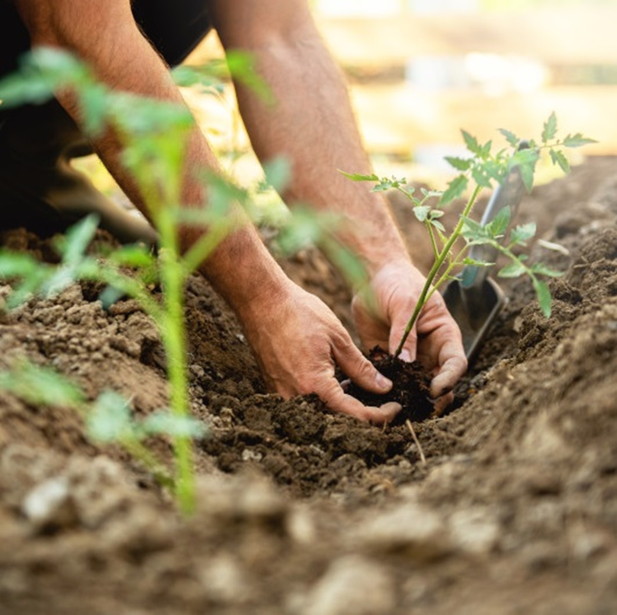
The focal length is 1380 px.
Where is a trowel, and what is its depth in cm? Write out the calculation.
Position in the image: (476, 279)
Endpoints: (467, 358), (513, 168)
Apparent size = √((513 − 467)² + (358 − 168)²) = 195 px
Actual size ≈ 23.1 cm
Distance from the camera = focal length × actual size / apparent size = 1380 × 23.1 / 195 = 163.5 cm
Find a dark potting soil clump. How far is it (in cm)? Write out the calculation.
Position in the image: (401, 388)
Endpoints: (368, 357), (434, 410)
Apparent size = √((434 − 368)² + (410 − 357)²) = 85 px
Actual size ≈ 8.7 cm
Distance from the camera = focal length × actual size / apparent size = 1380 × 8.7 / 85 = 141.2 cm
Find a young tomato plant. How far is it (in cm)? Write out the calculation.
Position in the image: (469, 229)
Endpoints: (395, 355), (557, 120)
Apparent size = √((557 − 395)² + (355 − 120)²) = 285 px
Actual size ≈ 26.6 cm
Distance from the camera = focal length × actual size / apparent size = 1380 × 26.6 / 285 = 128.8 cm
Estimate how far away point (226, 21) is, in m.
1.750
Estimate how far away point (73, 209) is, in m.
1.765
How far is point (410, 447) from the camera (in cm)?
129.1
